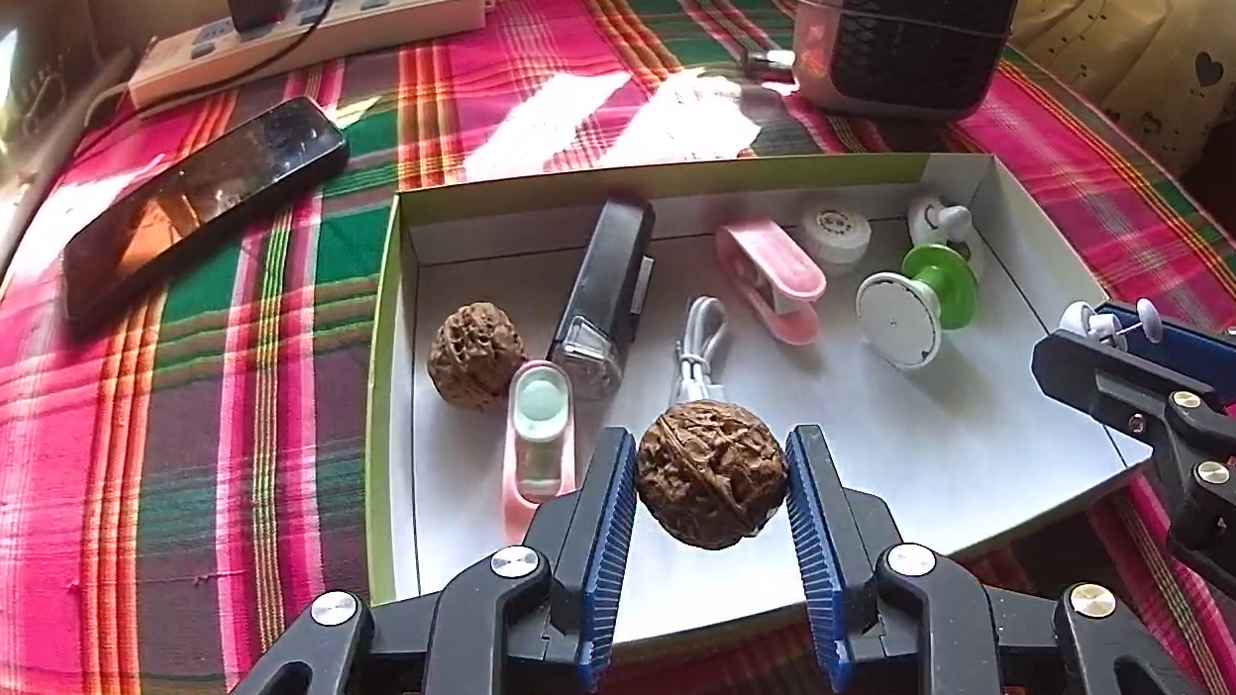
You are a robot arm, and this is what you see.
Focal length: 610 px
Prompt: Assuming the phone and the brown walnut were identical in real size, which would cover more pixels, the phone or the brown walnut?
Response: the brown walnut

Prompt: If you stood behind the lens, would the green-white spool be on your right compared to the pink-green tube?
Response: yes

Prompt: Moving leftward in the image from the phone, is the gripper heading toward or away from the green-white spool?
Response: away from

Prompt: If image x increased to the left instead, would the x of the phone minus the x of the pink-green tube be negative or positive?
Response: positive

